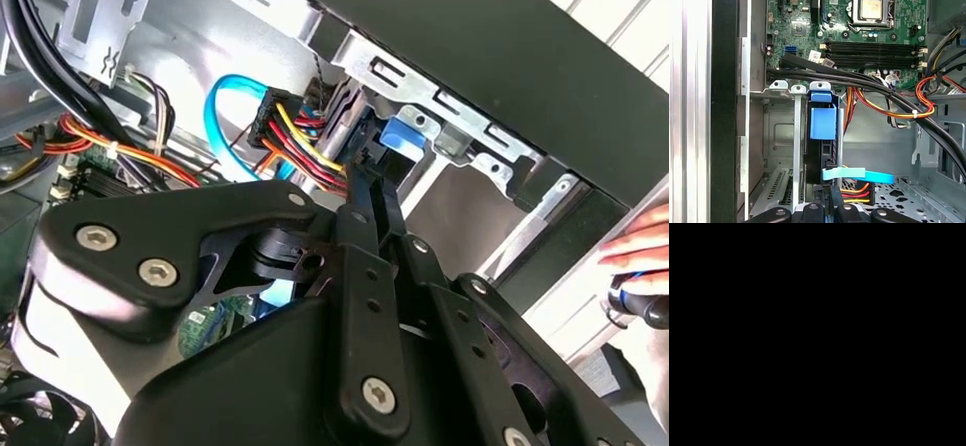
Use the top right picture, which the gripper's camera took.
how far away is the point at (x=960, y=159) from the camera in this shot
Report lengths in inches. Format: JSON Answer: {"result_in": 8.0}
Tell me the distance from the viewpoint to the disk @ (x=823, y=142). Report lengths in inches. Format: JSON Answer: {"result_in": 6.7}
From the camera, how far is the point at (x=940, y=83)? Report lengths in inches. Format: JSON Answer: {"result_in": 10.6}
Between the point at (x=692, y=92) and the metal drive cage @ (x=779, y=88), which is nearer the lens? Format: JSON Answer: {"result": "metal drive cage @ (x=779, y=88)"}
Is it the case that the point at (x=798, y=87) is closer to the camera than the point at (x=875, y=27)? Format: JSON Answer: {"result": true}
